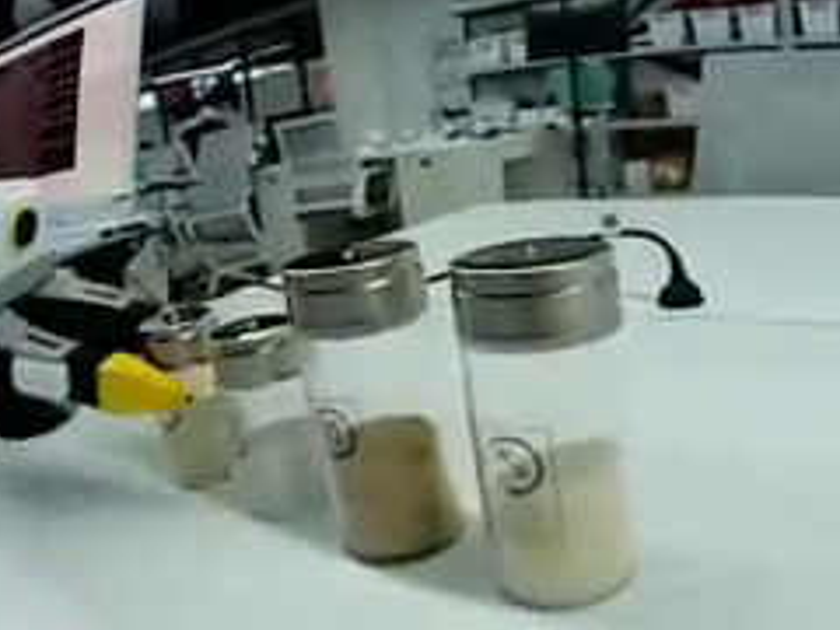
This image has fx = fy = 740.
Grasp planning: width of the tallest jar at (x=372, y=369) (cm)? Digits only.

5

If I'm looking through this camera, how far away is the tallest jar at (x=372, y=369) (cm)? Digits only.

26

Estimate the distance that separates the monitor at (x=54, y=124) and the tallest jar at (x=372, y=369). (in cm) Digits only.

64

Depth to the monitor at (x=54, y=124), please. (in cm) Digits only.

66

